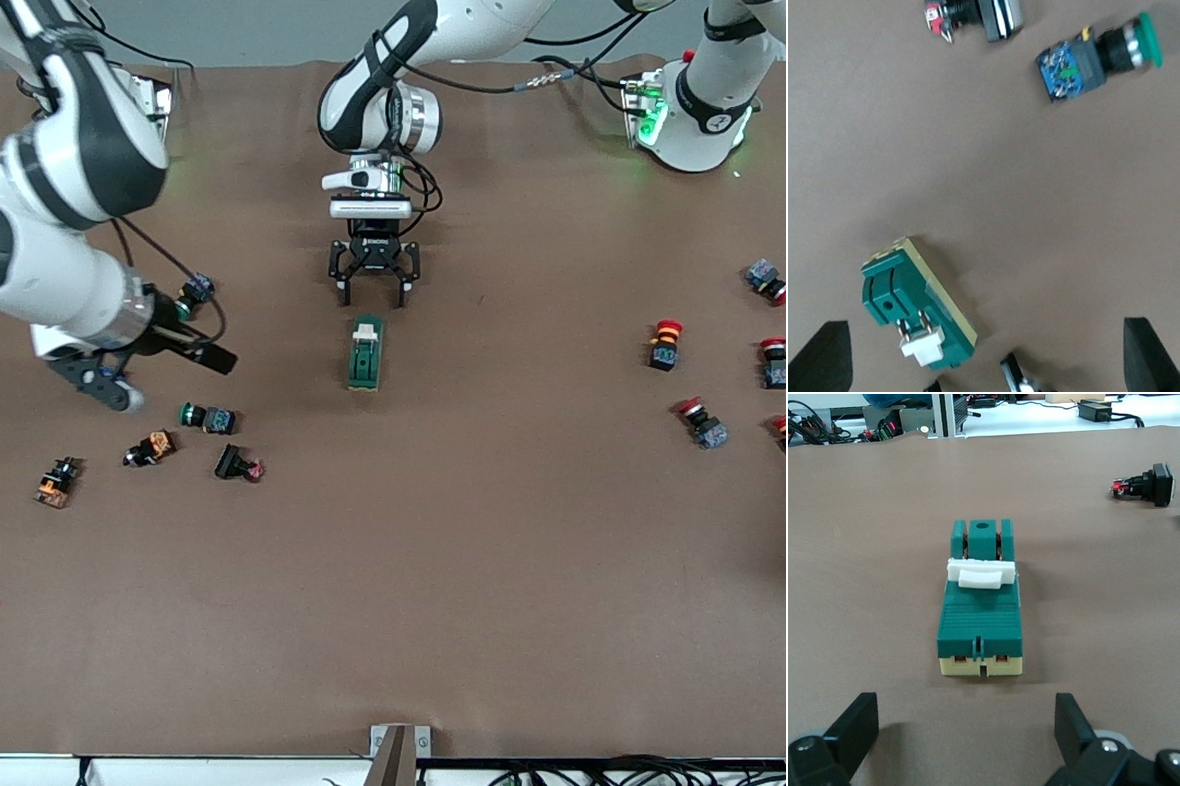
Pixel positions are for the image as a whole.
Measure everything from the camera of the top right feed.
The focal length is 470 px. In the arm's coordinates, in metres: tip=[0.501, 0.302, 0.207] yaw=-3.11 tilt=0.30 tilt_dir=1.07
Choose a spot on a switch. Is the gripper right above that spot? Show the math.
Switch: pixel (916, 306)
Going straight down, the gripper lands at: (1043, 136)
Offset right in the image: about -0.098 m
Offset up in the image: about -0.135 m
Image right, in the arm's axes = (cos(yaw), sin(yaw)) = (cos(-3.11), sin(-3.11)) = (-1.000, -0.032)
Image up, in the arm's axes = (-sin(yaw), cos(yaw)) = (0.032, -1.000)
Move = offset right * image right + offset up * image up = -0.098 * (-1.000, -0.032) + (-0.135) * (0.032, -1.000) = (0.094, 0.138) m
New position = tip + move = (0.501, 0.302) + (0.094, 0.138) = (0.595, 0.440) m
Distance to move = sqrt(0.094^2 + 0.138^2) = 0.167 m
Lined up (within 0.02 m)? 0.167 >= 0.02, so no
